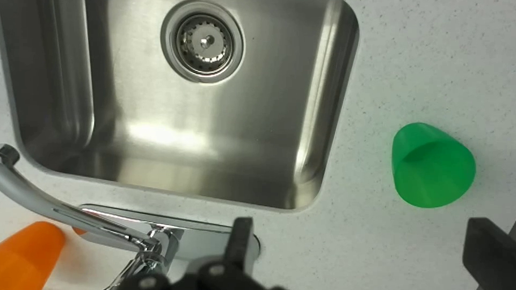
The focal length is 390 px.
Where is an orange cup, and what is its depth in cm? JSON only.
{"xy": [17, 264], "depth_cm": 51.6}
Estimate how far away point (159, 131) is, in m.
0.625
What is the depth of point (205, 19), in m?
0.556
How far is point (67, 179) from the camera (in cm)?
50.2
